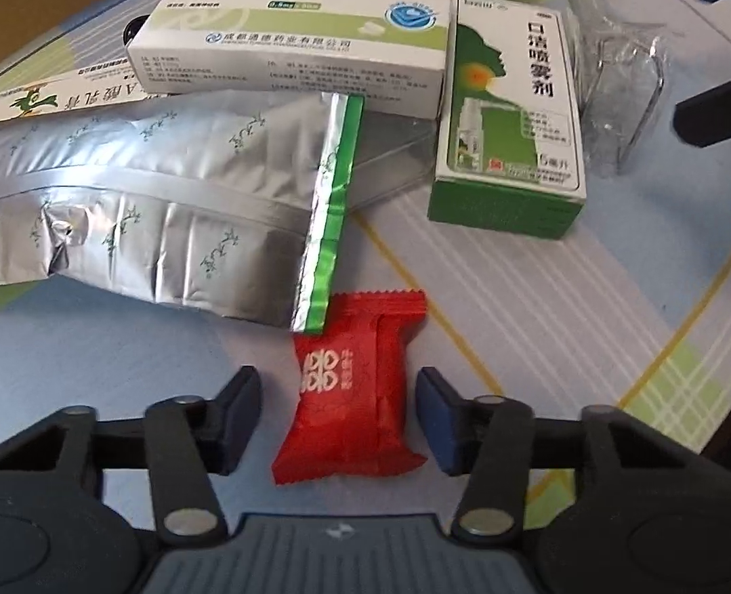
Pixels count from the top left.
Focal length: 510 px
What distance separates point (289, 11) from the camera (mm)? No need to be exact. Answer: roughly 164 mm
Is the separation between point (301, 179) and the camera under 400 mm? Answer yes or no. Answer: yes
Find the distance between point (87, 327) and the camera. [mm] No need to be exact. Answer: roughly 178 mm
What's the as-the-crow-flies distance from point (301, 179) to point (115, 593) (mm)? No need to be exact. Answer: roughly 134 mm
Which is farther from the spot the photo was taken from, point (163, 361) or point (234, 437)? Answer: point (163, 361)
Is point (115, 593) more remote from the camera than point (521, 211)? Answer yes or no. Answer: no
